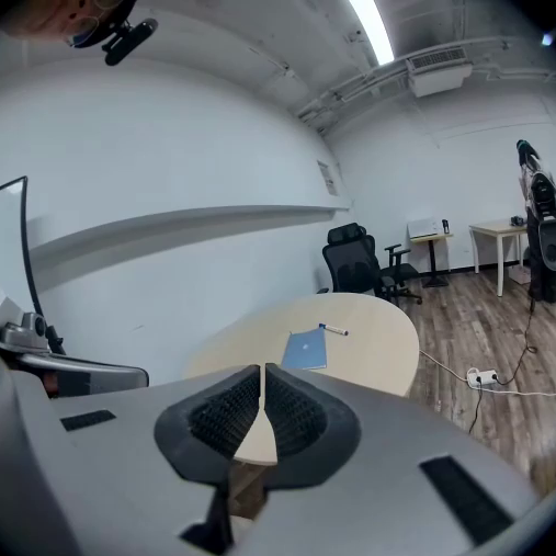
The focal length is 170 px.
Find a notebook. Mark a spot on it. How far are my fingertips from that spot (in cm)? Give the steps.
Where the fingertips would meet: at (252, 357), depth ≈ 10.7 cm
Notebook: at (305, 350), depth ≈ 57.1 cm
Ahead = object depth - fingertip depth = 57.1 - 10.7 = 46.4 cm
Right of the fingertips ≈ 16.3 cm
Down from the fingertips ≈ 20.5 cm
Distance = √(ahead² + right² + down²) = √(46.4² + 16.3² + 20.5²) = 53.3 cm
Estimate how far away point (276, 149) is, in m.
1.469
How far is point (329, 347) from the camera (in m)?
0.544
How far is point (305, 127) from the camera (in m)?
2.164
